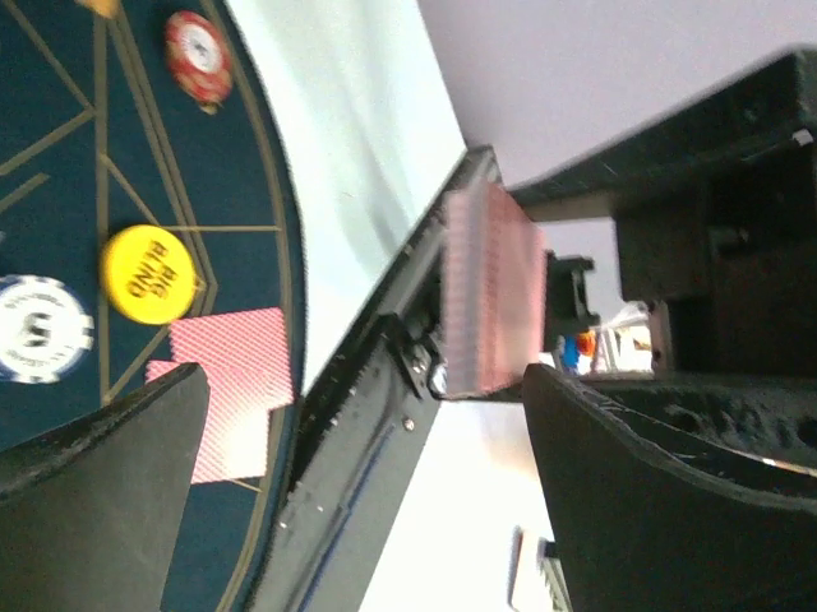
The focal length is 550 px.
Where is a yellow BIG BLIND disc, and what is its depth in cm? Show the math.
Pixel: (148, 273)
Endpoints: (149, 225), (149, 325)
Size in the image = 325 - 225 = 100 px
Real size ≈ 5.1 cm
Distance = focal length * real size / size in the image = 550 * 5.1 / 100 = 28.1 cm
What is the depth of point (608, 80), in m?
0.65
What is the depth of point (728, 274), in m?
0.18
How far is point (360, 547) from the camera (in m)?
0.41
